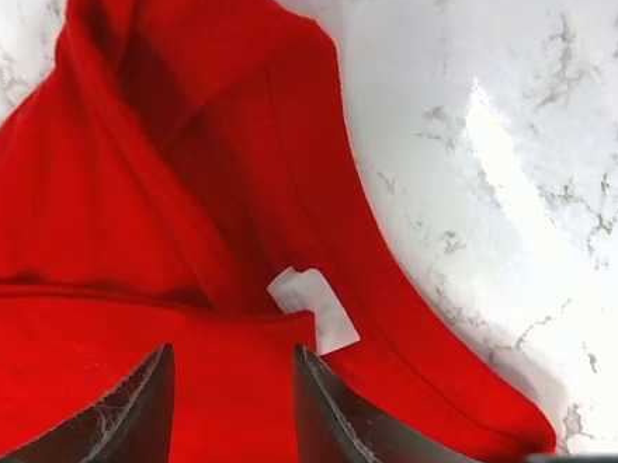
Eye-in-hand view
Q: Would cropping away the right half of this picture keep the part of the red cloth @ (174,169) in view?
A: Yes
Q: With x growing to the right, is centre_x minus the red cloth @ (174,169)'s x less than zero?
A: No
